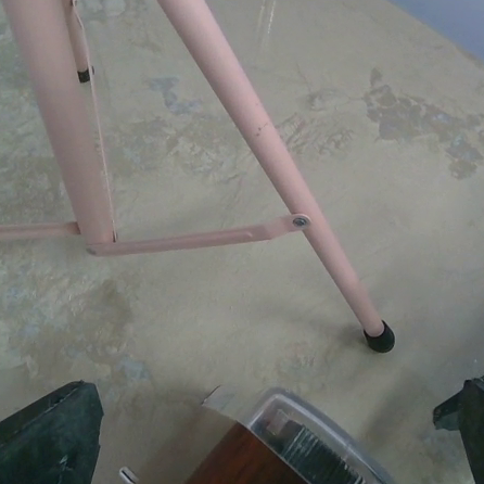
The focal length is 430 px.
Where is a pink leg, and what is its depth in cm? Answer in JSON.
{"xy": [35, 13], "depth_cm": 14.2}
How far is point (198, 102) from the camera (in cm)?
41.4
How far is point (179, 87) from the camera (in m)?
0.42
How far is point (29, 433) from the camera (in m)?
0.07
